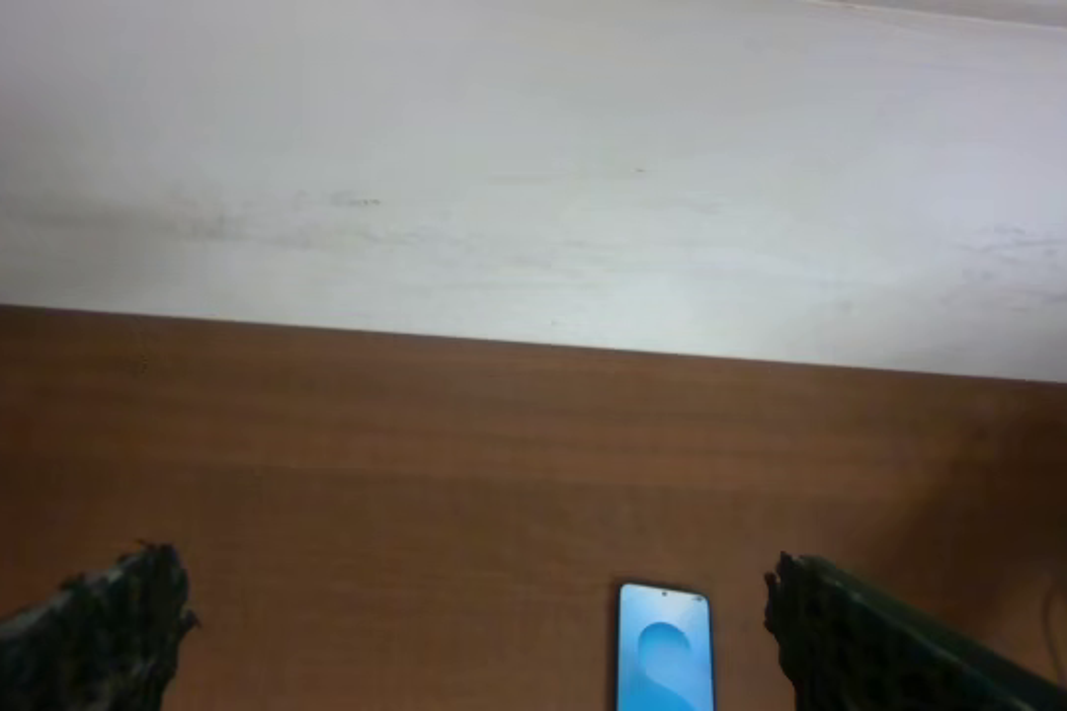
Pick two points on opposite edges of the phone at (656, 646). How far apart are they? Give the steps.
Real size ~ 7.6 cm
Opposite edges: (617, 646), (712, 646)
Apparent size = 712 - 617 = 95 px
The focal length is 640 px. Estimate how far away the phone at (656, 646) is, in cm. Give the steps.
Distance from the camera = focal length * real size / apparent size = 640 * 7.6 / 95 = 51.2 cm
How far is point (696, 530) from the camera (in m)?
0.566
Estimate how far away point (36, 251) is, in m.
0.556
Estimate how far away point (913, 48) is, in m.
0.392
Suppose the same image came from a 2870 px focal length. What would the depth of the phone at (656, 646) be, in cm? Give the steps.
Distance from the camera = focal length * real size / apparent size = 2870 * 7.6 / 95 = 229.6 cm
